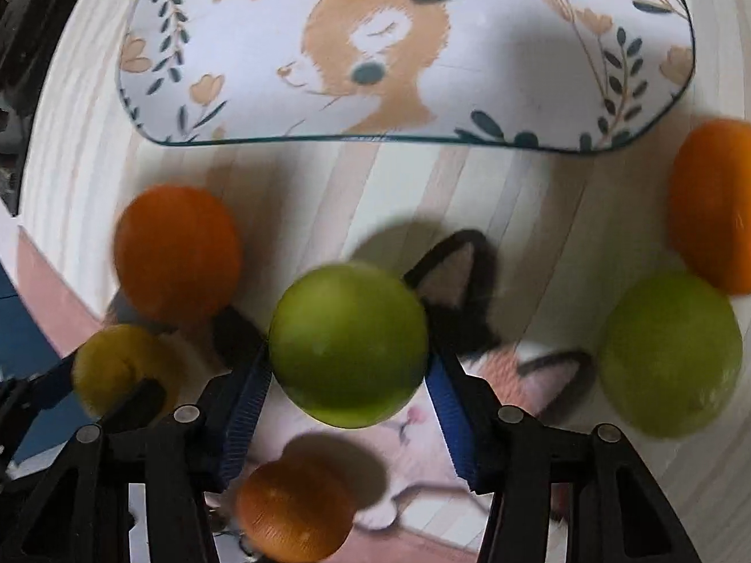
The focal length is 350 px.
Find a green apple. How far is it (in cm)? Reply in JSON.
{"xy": [347, 330], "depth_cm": 10.4}
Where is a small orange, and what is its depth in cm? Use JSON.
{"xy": [175, 237], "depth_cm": 12.1}
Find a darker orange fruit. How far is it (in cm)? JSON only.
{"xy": [292, 507], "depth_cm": 11.9}
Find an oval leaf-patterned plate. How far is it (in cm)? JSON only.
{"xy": [426, 49], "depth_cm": 11.8}
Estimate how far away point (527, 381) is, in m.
0.124
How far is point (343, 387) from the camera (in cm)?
10.4
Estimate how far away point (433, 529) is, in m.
0.142
